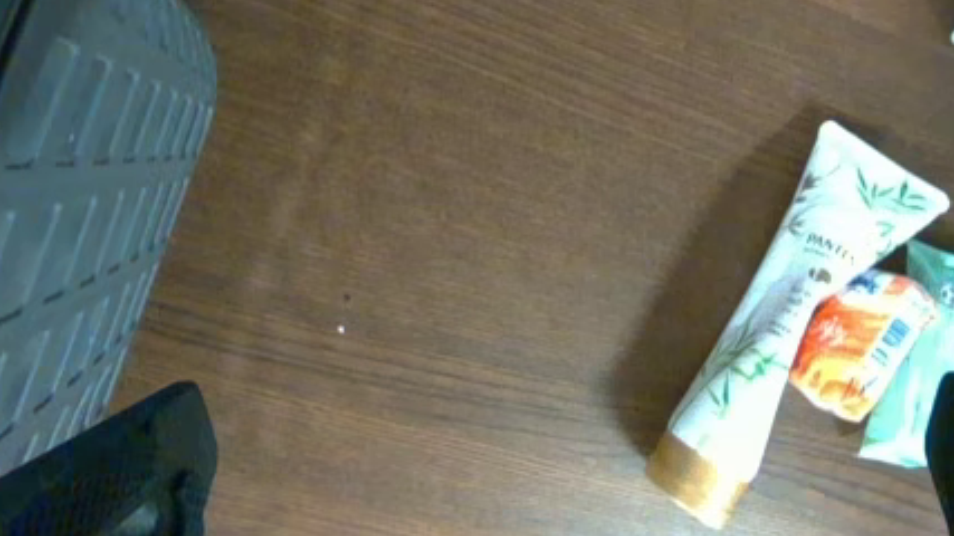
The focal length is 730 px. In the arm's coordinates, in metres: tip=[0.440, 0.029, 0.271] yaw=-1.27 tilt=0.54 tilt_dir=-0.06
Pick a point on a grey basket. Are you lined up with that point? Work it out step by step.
Grey basket: at (1, 353)
Going straight down, the gripper lands at: (459, 252)
Gap right in the image ≈ -0.114 m
Gap up in the image ≈ -0.009 m
Image right, in the arm's axes = (cos(yaw), sin(yaw)) = (cos(-1.27), sin(-1.27)) = (0.296, -0.955)
Image up, in the arm's axes = (-sin(yaw), cos(yaw)) = (0.955, 0.296)
Move = gap right × image right + gap up × image up = -0.114 × (0.296, -0.955) + (-0.009) × (0.955, 0.296) = (-0.042, 0.106) m
Target = tip + move = (0.440, 0.029) + (-0.042, 0.106) = (0.398, 0.135) m
Length of the move = √((-0.042)² + 0.106²) = 0.114 m
Lined up (within 0.02 m)? 0.114 ≥ 0.02, so no
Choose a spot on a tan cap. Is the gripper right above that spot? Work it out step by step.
Tan cap: at (704, 492)
Going straight down, the gripper lands at: (459, 252)
Gap right in the image ≈ 0.117 m
Gap up in the image ≈ -0.115 m
Image right, in the arm's axes = (cos(yaw), sin(yaw)) = (cos(-1.27), sin(-1.27)) = (0.296, -0.955)
Image up, in the arm's axes = (-sin(yaw), cos(yaw)) = (0.955, 0.296)
Move = gap right × image right + gap up × image up = 0.117 × (0.296, -0.955) + (-0.115) × (0.955, 0.296) = (-0.075, -0.146) m
Target = tip + move = (0.440, 0.029) + (-0.075, -0.146) = (0.365, -0.117) m
Length of the move = √((-0.075)² + (-0.146)²) = 0.164 m
Lined up (within 0.02 m)? 0.164 ≥ 0.02, so no
